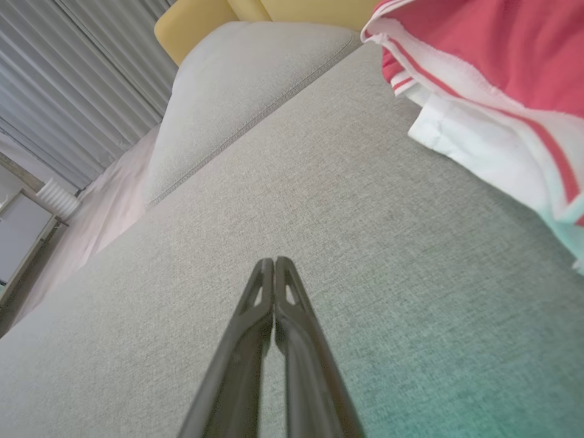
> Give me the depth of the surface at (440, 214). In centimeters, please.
15.2 cm
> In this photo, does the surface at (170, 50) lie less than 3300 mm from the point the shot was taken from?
yes
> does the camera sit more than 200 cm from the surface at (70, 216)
yes
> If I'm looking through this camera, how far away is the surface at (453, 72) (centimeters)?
16.0 cm
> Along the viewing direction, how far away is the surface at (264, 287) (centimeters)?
8.7 cm
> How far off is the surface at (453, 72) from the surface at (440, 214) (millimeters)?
72 mm
